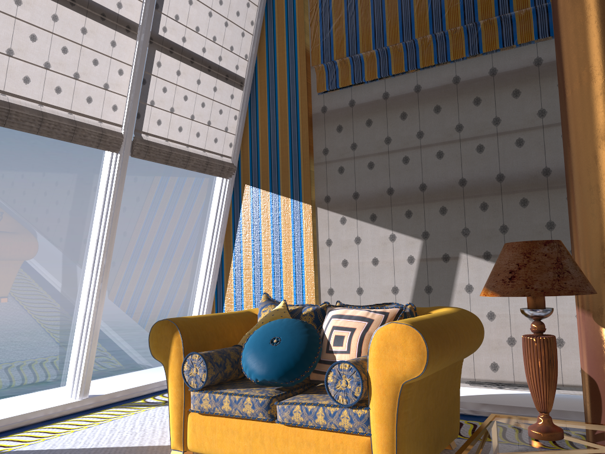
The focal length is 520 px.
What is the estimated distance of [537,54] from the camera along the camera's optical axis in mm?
4231

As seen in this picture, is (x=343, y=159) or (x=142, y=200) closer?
(x=343, y=159)

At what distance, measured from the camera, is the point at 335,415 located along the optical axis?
2.55 m

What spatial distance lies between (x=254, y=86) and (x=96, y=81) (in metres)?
1.90

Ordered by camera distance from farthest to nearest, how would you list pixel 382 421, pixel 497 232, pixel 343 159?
pixel 343 159, pixel 497 232, pixel 382 421

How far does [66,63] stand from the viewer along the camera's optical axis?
153 inches

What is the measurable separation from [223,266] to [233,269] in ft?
0.48

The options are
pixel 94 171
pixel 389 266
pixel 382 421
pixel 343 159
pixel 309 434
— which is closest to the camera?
pixel 382 421

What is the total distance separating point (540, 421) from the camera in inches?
82.7

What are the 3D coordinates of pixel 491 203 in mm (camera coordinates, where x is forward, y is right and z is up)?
(4340, 1475, 239)

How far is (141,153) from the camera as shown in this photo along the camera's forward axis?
181 inches

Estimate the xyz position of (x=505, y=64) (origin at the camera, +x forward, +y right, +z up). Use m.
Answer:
(4.35, 1.59, 1.39)

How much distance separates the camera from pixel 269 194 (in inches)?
215

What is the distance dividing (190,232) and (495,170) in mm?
27347

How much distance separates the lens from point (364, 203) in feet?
16.2

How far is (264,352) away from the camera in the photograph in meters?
2.89

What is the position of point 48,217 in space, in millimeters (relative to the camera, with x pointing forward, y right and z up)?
(25409, -12851, 743)

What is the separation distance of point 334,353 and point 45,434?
7.64ft

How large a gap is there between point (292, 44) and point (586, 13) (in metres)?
3.46

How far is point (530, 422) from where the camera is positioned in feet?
28.7

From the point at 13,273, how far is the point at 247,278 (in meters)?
22.7

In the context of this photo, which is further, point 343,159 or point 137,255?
point 137,255

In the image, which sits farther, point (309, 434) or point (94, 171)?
point (94, 171)
